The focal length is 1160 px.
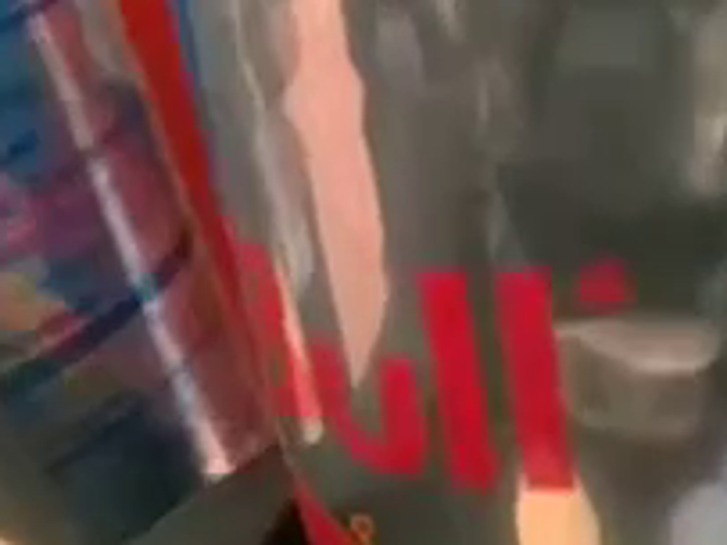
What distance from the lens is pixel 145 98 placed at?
0.105m

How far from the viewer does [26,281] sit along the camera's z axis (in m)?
0.096

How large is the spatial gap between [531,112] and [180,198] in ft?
0.174

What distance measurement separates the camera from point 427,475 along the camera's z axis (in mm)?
75

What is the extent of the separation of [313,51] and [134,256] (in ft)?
0.136

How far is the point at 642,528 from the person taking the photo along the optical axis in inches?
2.81

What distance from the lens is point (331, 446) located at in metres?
0.079

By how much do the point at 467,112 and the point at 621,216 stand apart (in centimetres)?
1.0

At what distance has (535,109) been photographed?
6.3 centimetres

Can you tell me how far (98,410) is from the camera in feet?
0.338

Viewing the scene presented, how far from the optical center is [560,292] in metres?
0.067

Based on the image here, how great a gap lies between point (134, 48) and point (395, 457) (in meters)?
0.048

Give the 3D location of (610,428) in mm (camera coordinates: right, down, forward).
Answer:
(15, 10, 69)

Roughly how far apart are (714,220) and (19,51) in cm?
5.6

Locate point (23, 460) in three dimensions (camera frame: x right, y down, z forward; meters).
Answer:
(-0.027, 0.016, 0.100)

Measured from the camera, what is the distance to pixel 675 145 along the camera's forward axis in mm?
63

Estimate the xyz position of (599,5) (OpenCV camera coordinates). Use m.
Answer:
(0.013, -0.014, 0.061)
